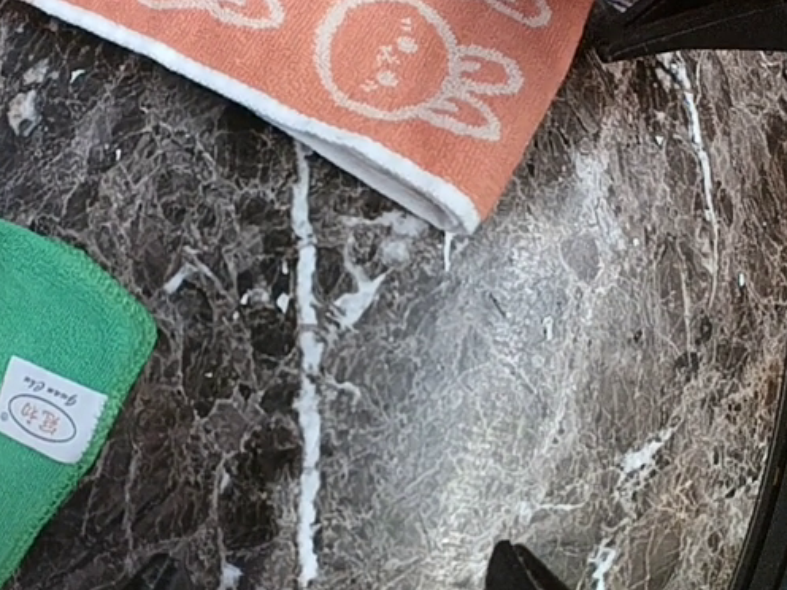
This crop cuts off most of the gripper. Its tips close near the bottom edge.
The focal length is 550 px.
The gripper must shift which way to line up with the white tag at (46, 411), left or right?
Left
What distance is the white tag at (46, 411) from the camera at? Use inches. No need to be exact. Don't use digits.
Six inches
